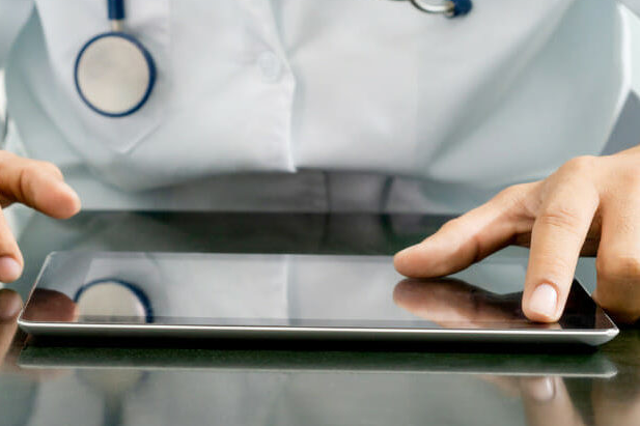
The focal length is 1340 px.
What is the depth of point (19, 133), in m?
0.837
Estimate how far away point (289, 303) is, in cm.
54.6
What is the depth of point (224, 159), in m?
0.754
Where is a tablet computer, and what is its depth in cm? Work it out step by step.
Position in the image: (291, 301)
Opposite edges: (34, 292), (615, 325)
Size in pixels = √((615 - 34)² + (325 - 292)²) = 582 px
Real size ≈ 23.8 cm
Depth = focal length × real size / size in pixels = 1340 × 23.8 / 582 = 54.8 cm
